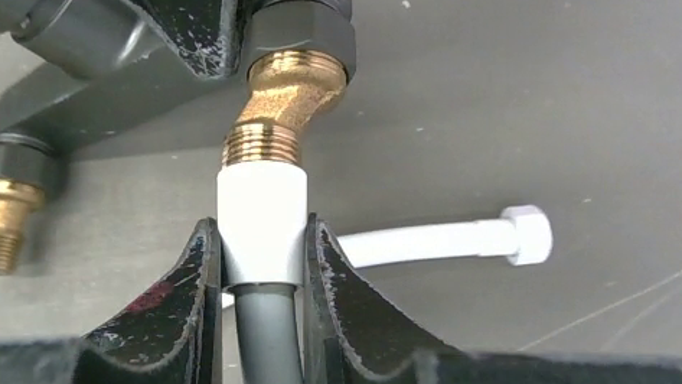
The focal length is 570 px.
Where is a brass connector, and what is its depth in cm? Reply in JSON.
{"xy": [9, 201], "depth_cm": 22.6}
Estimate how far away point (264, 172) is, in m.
0.135
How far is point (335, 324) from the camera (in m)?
0.088
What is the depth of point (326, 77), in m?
0.141
